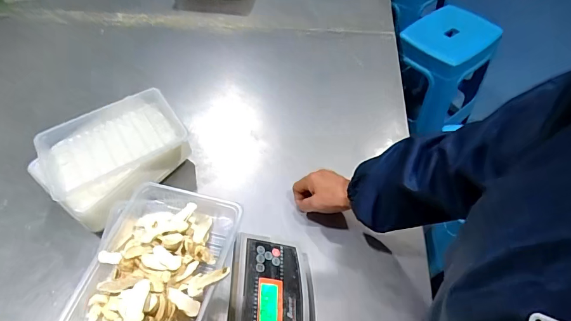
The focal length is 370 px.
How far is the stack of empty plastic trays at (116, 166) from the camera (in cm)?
62.3
